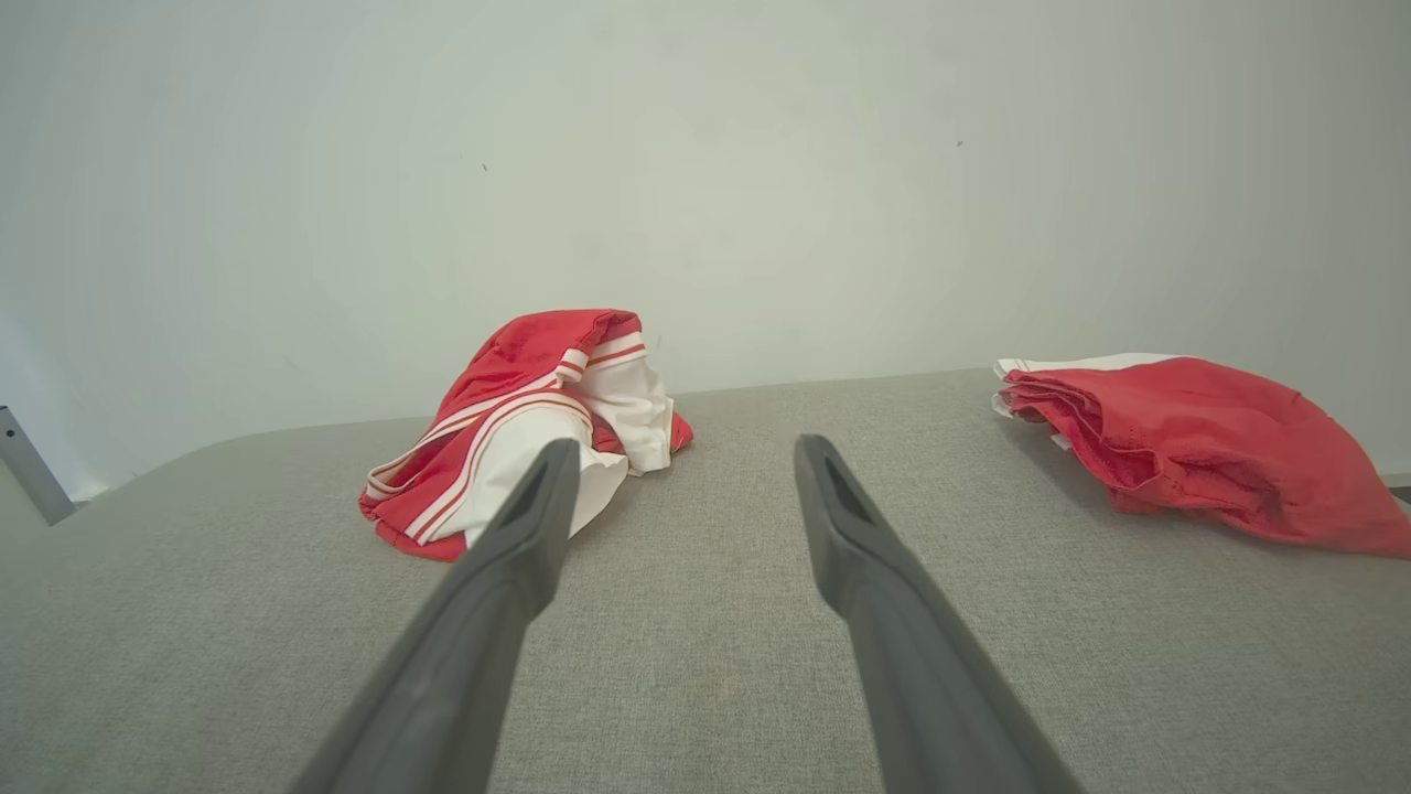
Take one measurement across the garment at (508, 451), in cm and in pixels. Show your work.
Physical span: about 19.5 cm
Edges: (385, 540), (646, 353)
Span in the image = sqrt((646 - 385)^2 + (540 - 353)^2) = 321 px
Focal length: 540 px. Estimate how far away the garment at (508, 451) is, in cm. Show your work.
Depth = focal length * physical span / span in the image = 540 * 19.5 / 321 = 32.8 cm
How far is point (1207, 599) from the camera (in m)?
0.224
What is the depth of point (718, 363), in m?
0.717
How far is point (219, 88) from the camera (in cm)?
63.4
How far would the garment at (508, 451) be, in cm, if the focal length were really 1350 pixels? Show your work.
Depth = focal length * physical span / span in the image = 1350 * 19.5 / 321 = 82.0 cm
